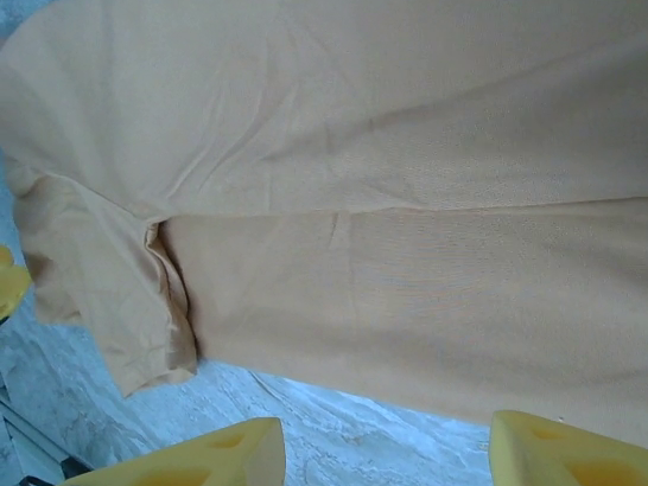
Measured left/right from the fingertips, the fabric at [459, 194] sits 2.5cm right.
Counting only the direction the gripper points, the fabric at [459, 194] is ahead of the jaw tips by 8.0cm.
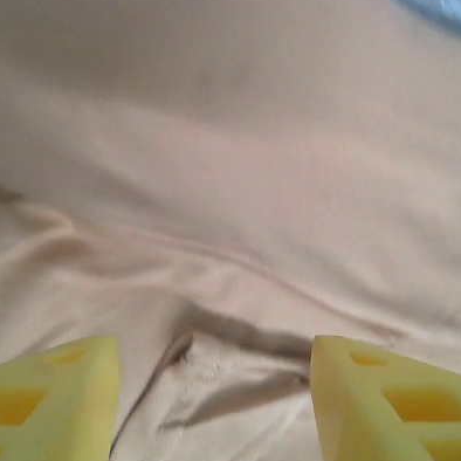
Measured left/right from the fingertips, the tan cloth at [125, 124] sits 2.5cm left.
Counting only the direction the gripper points, the tan cloth at [125, 124] is ahead of the jaw tips by 5.5cm.
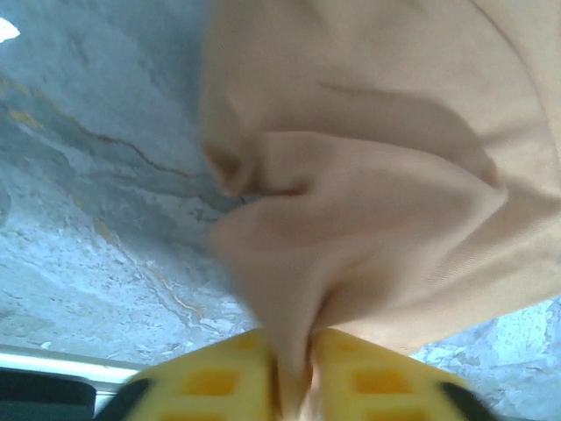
Measured left/right from the fingertips, the cloth at [390, 127] sits 2.6cm right.
Counting only the direction the gripper points, the cloth at [390, 127] is ahead of the jaw tips by 2.2cm.
